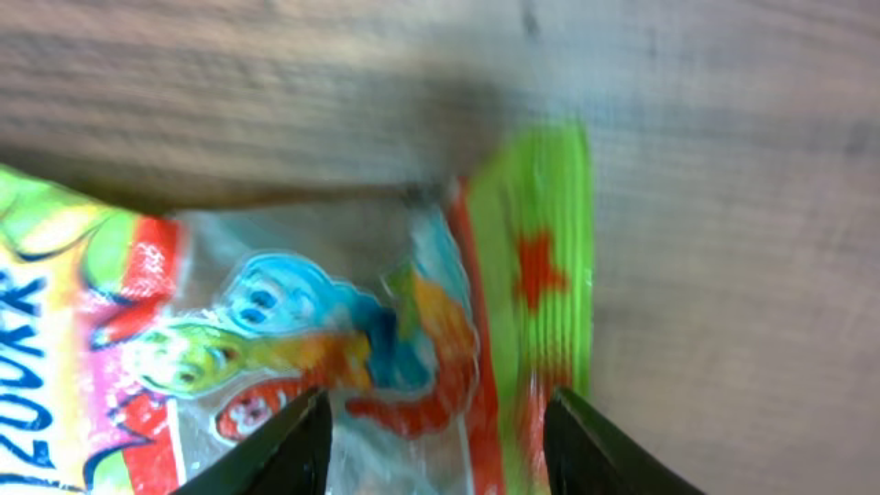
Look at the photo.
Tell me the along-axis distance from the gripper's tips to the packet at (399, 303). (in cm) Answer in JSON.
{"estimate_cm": 1.8}
